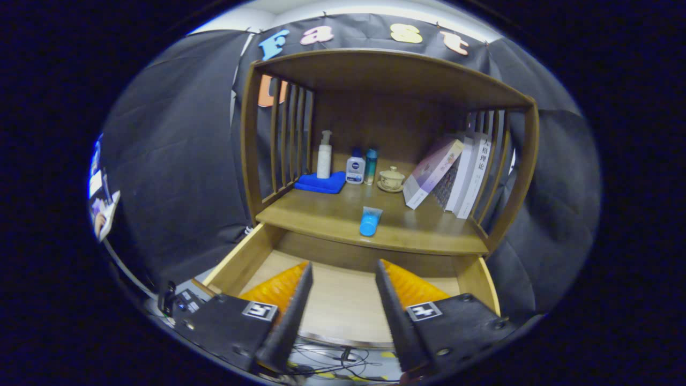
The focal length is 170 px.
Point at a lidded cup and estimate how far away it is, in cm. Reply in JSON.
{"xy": [392, 178], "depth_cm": 50.1}
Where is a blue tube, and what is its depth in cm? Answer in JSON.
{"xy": [370, 221], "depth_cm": 31.2}
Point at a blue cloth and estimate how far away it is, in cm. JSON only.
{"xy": [321, 183], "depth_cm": 49.7}
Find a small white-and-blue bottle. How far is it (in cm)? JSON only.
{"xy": [355, 167], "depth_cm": 54.9}
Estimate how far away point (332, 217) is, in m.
0.373
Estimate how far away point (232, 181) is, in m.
0.992
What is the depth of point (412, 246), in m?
0.290
